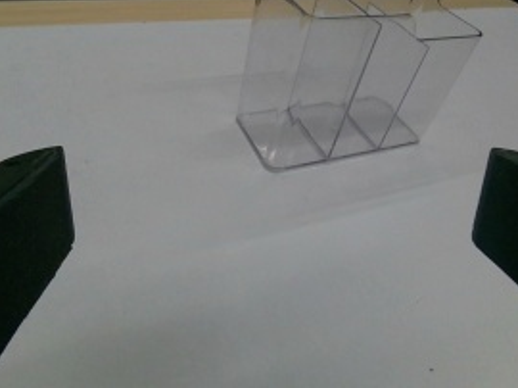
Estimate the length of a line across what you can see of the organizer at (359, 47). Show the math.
Physical size ≈ 13.6 cm
Edge pixels: (244, 70), (461, 70)
Size in the image = 461 - 244 = 217 px
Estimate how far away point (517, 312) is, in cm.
21.2
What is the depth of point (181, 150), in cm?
26.4
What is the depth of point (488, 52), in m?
0.442
